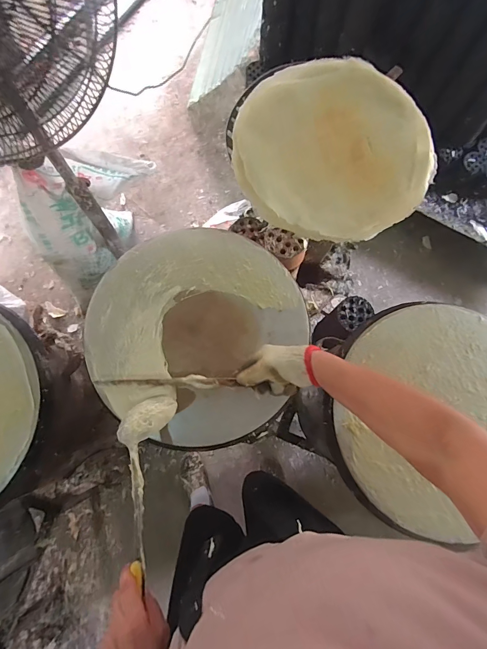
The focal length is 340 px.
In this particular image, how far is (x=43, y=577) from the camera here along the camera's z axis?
122.0cm

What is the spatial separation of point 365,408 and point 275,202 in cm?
39.7

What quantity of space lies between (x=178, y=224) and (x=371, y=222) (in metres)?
1.111

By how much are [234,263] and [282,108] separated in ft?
1.085

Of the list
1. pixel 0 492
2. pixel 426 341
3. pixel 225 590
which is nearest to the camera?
pixel 225 590

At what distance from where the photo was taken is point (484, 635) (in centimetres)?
18.8

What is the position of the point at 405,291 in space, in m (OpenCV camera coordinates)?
(0.705, -0.143, 1.490)

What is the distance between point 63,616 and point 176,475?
575 mm

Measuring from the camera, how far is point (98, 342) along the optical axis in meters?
0.593

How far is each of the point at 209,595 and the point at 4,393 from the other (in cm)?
45.2

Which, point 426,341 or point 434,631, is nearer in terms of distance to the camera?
point 434,631

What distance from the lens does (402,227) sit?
1.497 meters

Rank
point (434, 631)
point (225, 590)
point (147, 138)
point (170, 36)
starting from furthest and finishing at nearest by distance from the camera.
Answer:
point (170, 36)
point (147, 138)
point (225, 590)
point (434, 631)

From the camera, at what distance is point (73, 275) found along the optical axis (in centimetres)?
126.7

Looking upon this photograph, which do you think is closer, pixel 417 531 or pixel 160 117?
pixel 417 531

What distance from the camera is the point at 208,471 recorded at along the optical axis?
129.8cm

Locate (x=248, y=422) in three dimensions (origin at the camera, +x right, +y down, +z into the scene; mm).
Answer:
(8, 167, 583)

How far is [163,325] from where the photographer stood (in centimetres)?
60.4

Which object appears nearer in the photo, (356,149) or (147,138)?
(356,149)

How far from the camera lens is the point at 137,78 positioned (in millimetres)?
1753

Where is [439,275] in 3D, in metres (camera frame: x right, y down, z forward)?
(0.872, -0.219, 1.521)

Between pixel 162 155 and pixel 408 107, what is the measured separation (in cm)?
120.4

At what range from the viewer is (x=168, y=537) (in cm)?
126.8
